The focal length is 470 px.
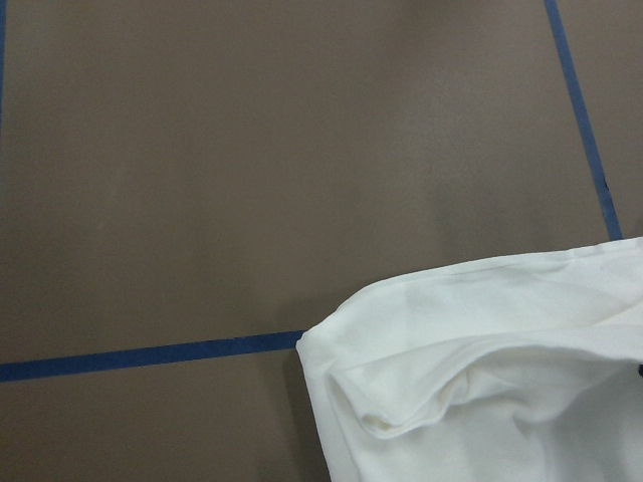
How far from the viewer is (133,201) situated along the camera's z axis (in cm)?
29.0

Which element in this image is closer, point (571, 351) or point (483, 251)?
point (571, 351)

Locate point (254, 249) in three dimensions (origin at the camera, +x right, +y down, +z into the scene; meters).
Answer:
(-0.042, 0.004, 0.290)

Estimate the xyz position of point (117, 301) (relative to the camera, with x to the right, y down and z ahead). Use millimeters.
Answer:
(-121, 34, 275)

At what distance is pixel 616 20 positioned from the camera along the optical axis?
0.363m

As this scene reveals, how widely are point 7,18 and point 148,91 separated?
11.0 cm

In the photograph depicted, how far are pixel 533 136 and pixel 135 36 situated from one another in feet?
0.934

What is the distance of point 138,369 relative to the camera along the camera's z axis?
26.7cm

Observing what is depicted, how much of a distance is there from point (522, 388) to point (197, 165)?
0.789ft

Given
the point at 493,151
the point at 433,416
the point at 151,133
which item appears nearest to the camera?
the point at 433,416

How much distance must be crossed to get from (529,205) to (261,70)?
0.204 metres

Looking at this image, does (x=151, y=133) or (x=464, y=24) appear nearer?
(x=151, y=133)

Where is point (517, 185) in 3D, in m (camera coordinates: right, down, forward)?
(0.134, -0.040, 0.319)

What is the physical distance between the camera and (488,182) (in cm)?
31.7

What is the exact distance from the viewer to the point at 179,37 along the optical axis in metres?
0.320

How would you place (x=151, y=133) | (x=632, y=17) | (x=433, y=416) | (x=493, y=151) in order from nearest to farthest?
(x=433, y=416)
(x=151, y=133)
(x=493, y=151)
(x=632, y=17)

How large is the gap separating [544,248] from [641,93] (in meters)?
0.153

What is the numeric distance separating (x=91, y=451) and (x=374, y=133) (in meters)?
0.256

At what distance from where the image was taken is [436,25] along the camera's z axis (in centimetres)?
34.3

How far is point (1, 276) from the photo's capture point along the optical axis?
0.892 ft

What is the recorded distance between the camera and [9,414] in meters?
0.255

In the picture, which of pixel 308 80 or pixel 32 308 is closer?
pixel 32 308

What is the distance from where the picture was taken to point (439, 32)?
1.124ft
